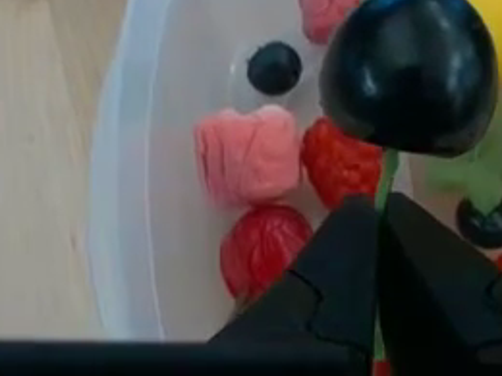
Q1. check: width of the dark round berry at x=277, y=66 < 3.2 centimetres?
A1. yep

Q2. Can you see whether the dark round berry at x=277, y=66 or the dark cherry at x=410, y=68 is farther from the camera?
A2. the dark round berry

